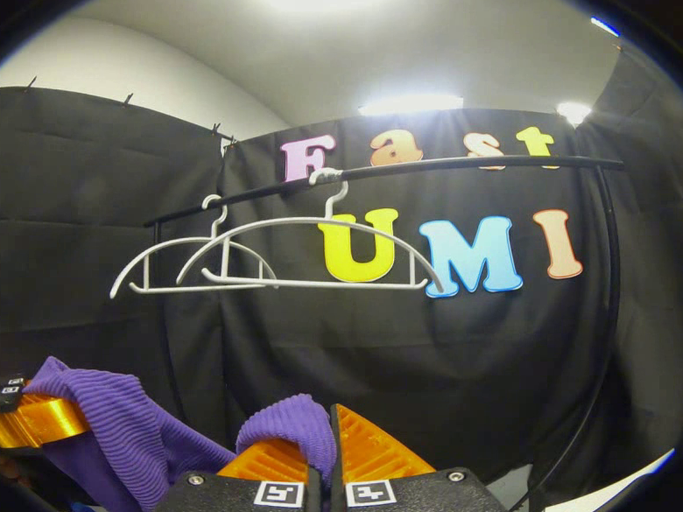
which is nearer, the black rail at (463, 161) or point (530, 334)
The black rail at (463, 161) is the nearer one.
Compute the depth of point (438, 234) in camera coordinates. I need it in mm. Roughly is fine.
986 mm from the camera.
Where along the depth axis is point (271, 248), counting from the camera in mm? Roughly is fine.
1154 mm, roughly.
